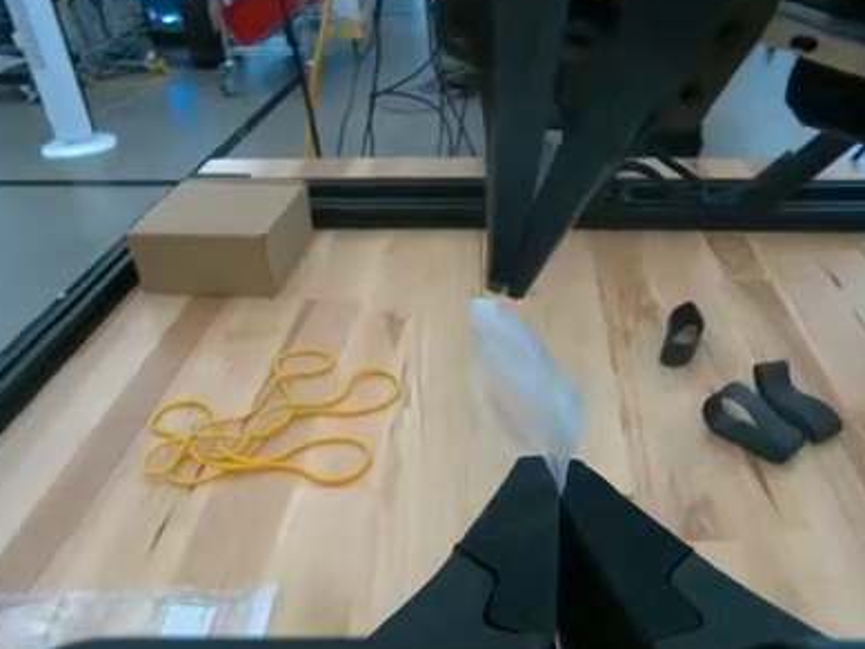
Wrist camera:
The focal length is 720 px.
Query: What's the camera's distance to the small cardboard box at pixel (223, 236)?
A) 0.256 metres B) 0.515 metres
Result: B
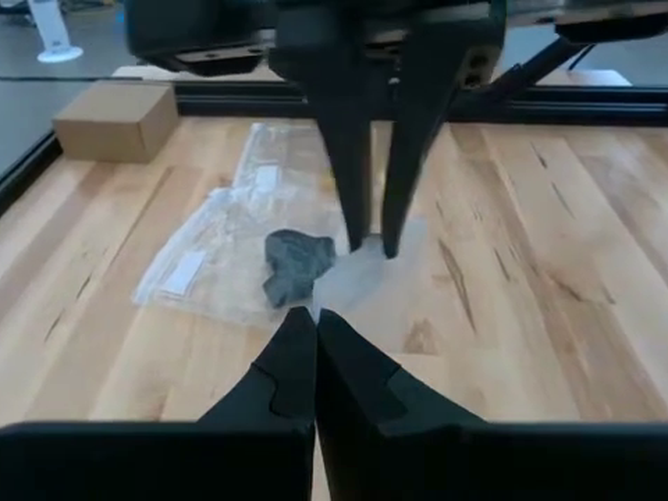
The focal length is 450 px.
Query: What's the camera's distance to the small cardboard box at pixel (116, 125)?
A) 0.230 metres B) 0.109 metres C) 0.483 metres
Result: C
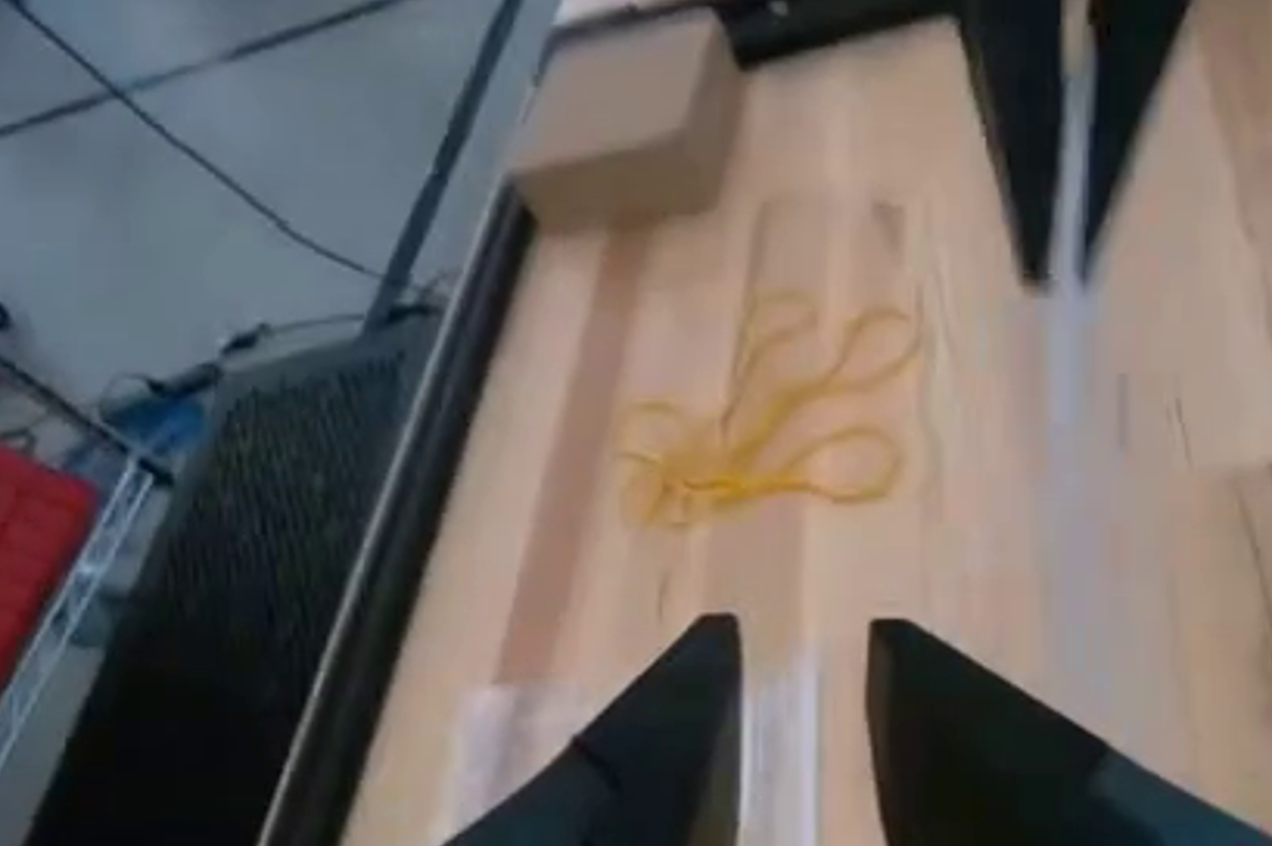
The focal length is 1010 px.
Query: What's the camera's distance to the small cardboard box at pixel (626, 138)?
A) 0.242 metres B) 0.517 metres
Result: B
